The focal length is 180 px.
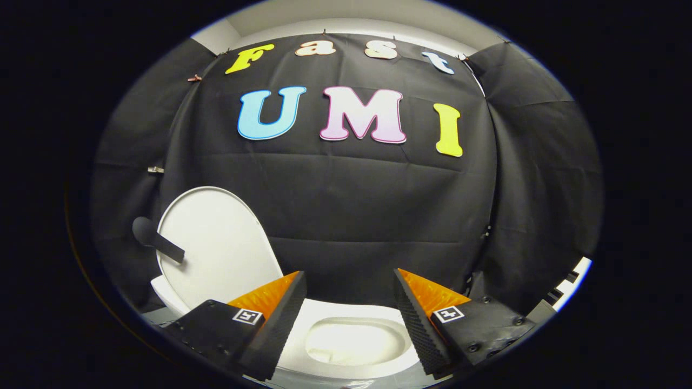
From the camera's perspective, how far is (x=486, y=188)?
2.425 feet

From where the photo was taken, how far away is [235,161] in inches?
25.17

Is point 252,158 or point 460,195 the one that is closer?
point 252,158

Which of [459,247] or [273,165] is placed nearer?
[273,165]

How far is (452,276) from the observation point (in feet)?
2.54

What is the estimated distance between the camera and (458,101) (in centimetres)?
69.5

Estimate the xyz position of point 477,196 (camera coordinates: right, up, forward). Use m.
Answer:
(0.649, 0.031, 0.738)

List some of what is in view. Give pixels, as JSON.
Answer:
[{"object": "bowl", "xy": [354, 340]}, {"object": "dark handle", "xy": [159, 243]}, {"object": "toilet lid", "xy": [215, 243]}]

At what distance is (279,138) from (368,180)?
1.388ft

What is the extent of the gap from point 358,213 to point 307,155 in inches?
13.11

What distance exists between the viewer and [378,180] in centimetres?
69.9

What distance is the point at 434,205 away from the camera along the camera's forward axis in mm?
723

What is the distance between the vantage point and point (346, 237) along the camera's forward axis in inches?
27.64

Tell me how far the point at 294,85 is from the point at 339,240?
0.84 metres

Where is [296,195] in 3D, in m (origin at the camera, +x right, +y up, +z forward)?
(-0.214, 0.029, 0.679)

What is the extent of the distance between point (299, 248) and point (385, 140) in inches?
24.66

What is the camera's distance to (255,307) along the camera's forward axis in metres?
0.08

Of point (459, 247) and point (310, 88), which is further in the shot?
point (459, 247)
